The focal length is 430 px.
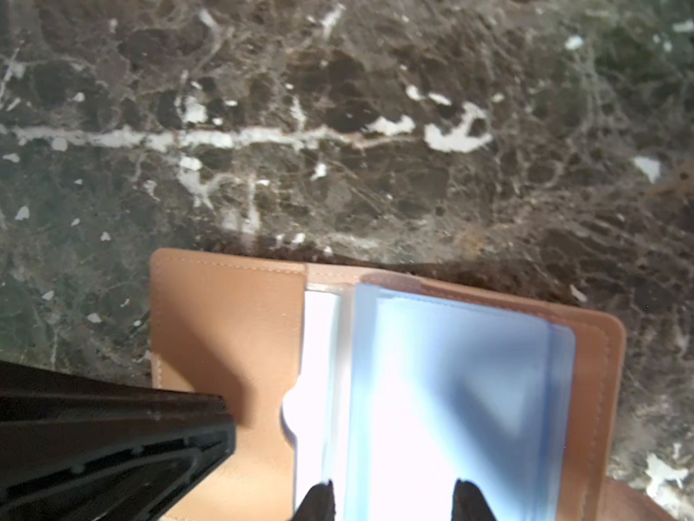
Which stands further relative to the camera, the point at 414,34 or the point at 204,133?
the point at 204,133

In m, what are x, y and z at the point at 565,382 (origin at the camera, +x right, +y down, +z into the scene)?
(0.068, 0.035, 0.127)

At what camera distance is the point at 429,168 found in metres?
0.141

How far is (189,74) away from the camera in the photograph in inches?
6.61

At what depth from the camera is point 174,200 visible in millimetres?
176

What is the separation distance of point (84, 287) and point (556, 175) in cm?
19.3

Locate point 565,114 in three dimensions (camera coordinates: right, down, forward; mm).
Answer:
(67, -42, 125)

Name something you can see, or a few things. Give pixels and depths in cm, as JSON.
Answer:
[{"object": "light-blue credit card", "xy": [450, 394], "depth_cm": 13.8}, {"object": "white card", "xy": [314, 367], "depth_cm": 15.8}]

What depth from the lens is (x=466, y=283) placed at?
14.0 centimetres

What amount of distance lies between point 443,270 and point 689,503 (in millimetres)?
102

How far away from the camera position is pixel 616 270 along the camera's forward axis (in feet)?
0.409

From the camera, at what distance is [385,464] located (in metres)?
0.150

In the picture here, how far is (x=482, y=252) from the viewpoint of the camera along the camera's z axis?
0.452 feet

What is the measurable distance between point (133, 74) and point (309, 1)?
0.253 ft

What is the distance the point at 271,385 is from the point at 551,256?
109mm

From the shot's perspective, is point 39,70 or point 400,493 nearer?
point 400,493

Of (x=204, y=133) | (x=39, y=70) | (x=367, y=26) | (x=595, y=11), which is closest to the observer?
(x=595, y=11)

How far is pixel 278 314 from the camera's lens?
0.161 metres
